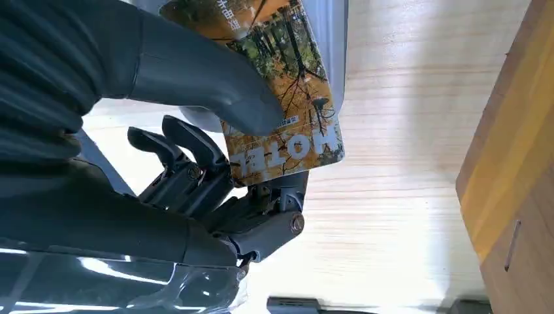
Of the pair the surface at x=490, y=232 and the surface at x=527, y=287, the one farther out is the surface at x=490, y=232.
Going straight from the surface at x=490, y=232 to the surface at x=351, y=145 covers 90mm.
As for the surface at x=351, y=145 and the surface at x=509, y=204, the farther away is the surface at x=351, y=145.
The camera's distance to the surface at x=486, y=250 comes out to 151mm.
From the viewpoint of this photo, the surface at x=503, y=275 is 135mm away.
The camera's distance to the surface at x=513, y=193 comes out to 127mm.
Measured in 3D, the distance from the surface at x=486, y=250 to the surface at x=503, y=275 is 18mm.
